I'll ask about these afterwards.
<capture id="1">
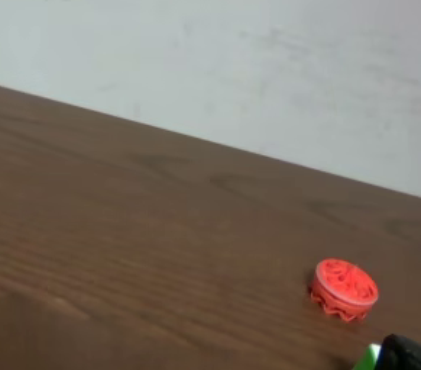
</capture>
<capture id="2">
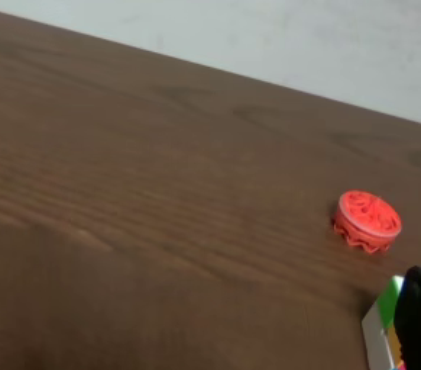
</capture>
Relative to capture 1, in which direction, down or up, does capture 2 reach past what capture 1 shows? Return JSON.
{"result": "down"}
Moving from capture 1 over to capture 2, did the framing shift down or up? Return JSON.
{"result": "down"}
